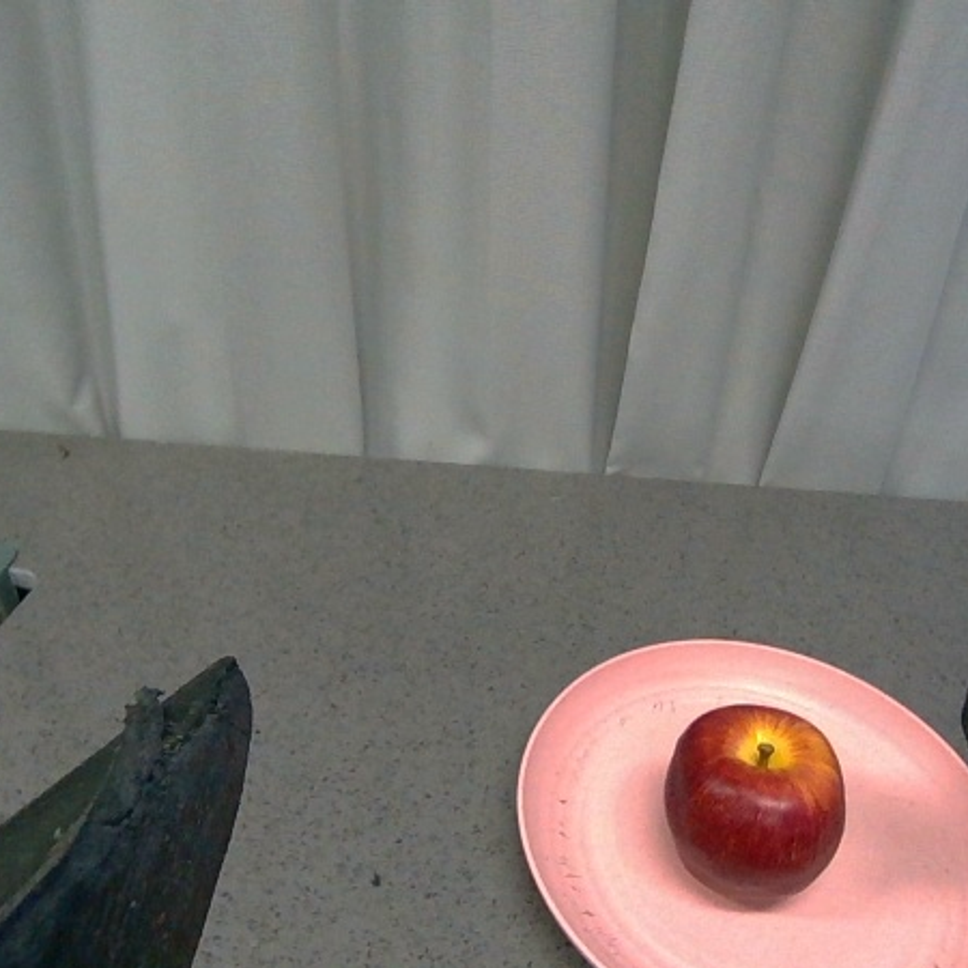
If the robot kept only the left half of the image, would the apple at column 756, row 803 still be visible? no
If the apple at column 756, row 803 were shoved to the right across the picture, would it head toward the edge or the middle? the edge
